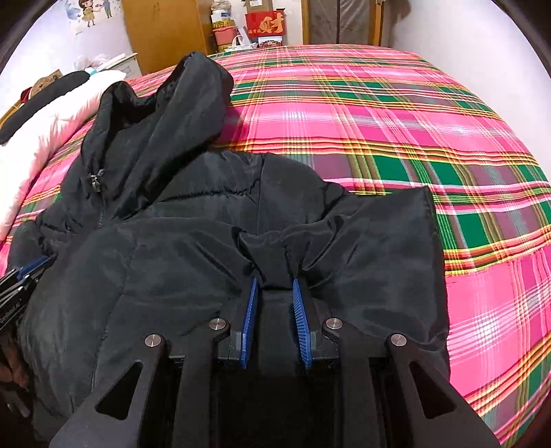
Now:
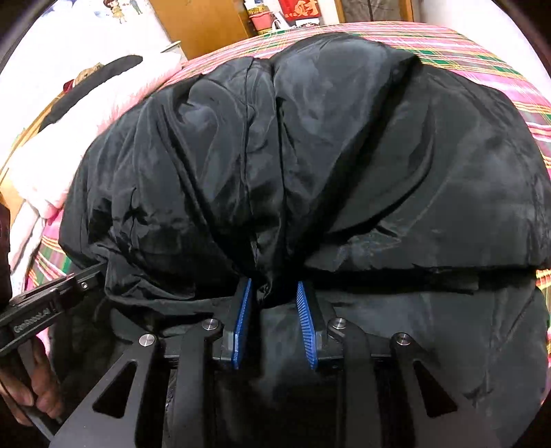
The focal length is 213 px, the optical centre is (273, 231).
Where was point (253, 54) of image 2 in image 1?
hidden
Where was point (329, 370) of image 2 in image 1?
on the gripper
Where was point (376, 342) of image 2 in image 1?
on the gripper
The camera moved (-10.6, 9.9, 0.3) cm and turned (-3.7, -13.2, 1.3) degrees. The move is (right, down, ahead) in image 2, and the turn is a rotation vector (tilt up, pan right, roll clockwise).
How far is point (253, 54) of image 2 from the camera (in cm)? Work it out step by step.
In image 1: hidden, so can't triangulate
Estimated depth ~ 46.2 cm
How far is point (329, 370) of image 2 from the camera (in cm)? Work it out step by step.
In image 1: it moves with the camera, so can't triangulate
Estimated depth ~ 6.2 cm
